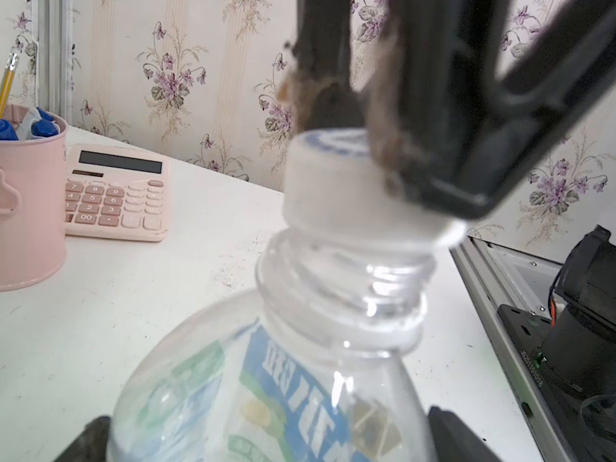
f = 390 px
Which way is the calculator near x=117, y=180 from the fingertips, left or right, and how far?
Roughly 19.1 cm to the left for the calculator near x=117, y=180.

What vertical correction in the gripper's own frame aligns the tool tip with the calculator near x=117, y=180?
The up/down move of the end effector in its own frame that lines it up with the calculator near x=117, y=180 is 8.6 cm down.

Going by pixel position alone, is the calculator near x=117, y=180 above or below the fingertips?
The calculator near x=117, y=180 appears above the fingertips in the camera image.

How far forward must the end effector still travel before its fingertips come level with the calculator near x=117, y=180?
About 37.0 cm, forward only.

